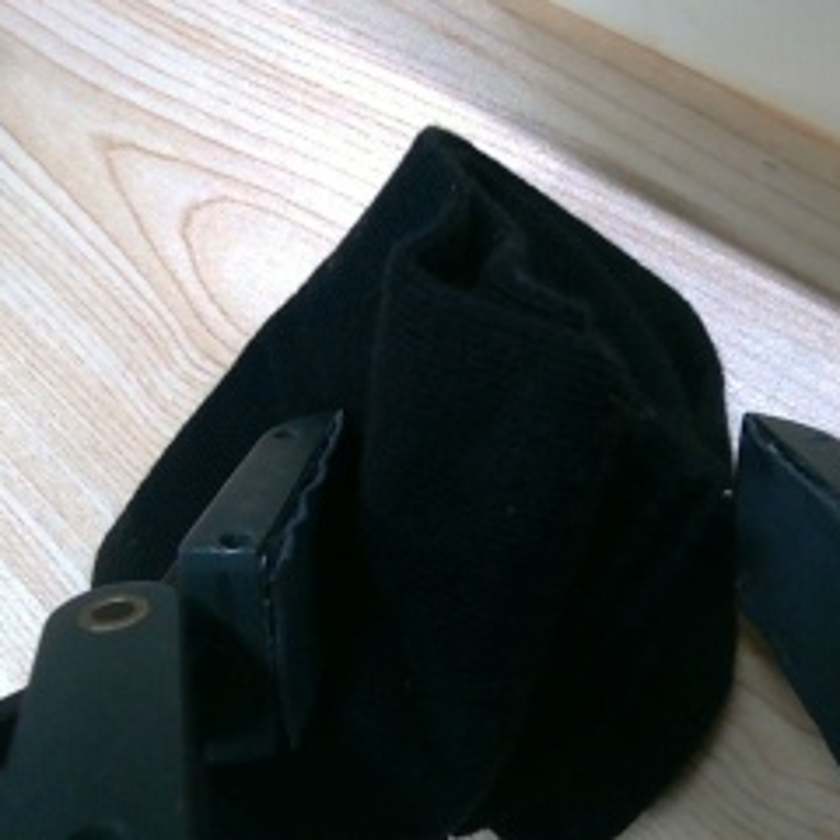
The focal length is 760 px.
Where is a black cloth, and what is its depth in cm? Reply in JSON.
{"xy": [526, 614], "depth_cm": 8.1}
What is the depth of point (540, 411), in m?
0.077
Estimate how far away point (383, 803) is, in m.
0.088
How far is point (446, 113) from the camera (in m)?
0.140
